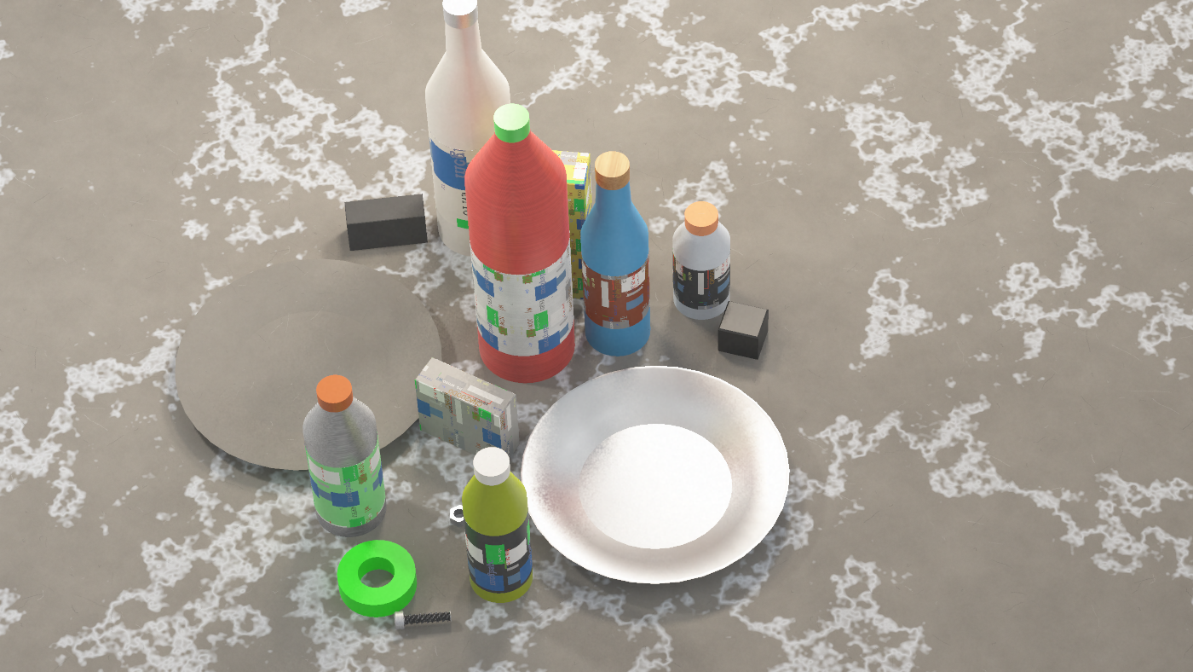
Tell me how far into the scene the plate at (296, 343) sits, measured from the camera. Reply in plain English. The camera sees the plate at (296, 343) at a depth of 3.08 meters.
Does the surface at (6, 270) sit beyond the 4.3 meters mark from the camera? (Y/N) N
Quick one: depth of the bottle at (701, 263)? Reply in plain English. Judging by eye, the bottle at (701, 263) is 3.03 meters from the camera.
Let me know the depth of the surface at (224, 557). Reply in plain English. Judging by eye, the surface at (224, 557) is 2.94 meters from the camera.
